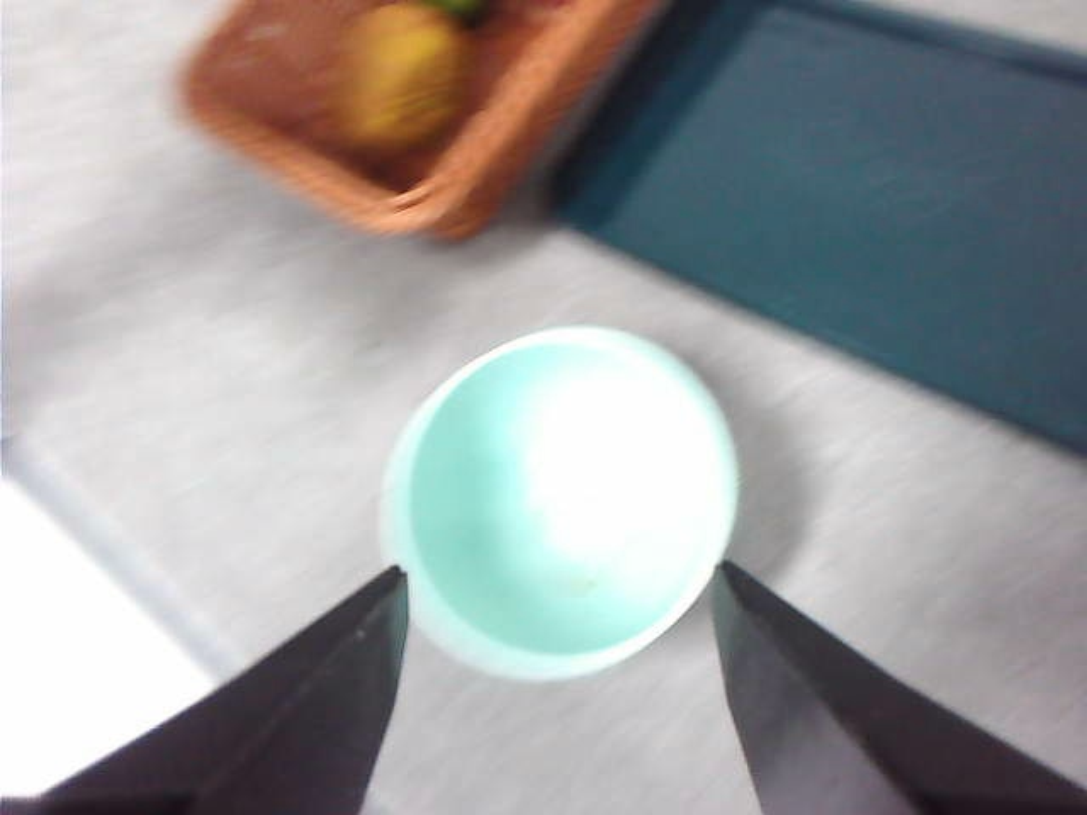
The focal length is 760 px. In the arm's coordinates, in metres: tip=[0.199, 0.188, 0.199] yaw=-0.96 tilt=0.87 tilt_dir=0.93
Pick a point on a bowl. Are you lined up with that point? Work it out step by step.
Bowl: at (556, 525)
Where the gripper would land, going straight down: (726, 691)
Offset right in the image ≈ -0.062 m
Offset up in the image ≈ 0.064 m
Image right, in the arm's axes = (cos(yaw), sin(yaw)) = (cos(-0.96), sin(-0.96)) = (0.574, -0.819)
Image up, in the arm's axes = (-sin(yaw), cos(yaw)) = (0.819, 0.574)
Move = offset right × image right + offset up × image up = -0.062 × (0.574, -0.819) + 0.064 × (0.819, 0.574) = (0.017, 0.088) m
Target = tip + move = (0.199, 0.188) + (0.017, 0.088) = (0.216, 0.276) m
Length of the move = √(0.017² + 0.088²) = 0.090 m
Lined up (within 0.02 m)? 0.090 ≥ 0.02, so no
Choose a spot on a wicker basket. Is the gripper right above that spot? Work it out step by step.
Wicker basket: at (259, 80)
Where the gripper would land, going straight down: (726, 691)
Offset right in the image ≈ -0.213 m
Offset up in the image ≈ 0.310 m
Image right, in the arm's axes = (cos(yaw), sin(yaw)) = (cos(-0.96), sin(-0.96)) = (0.574, -0.819)
Image up, in the arm's axes = (-sin(yaw), cos(yaw)) = (0.819, 0.574)
Move = offset right × image right + offset up × image up = -0.213 × (0.574, -0.819) + 0.310 × (0.819, 0.574) = (0.132, 0.352) m
Target = tip + move = (0.199, 0.188) + (0.132, 0.352) = (0.331, 0.540) m
Length of the move = √(0.132² + 0.352²) = 0.376 m
Lined up (within 0.02 m)? 0.376 ≥ 0.02, so no
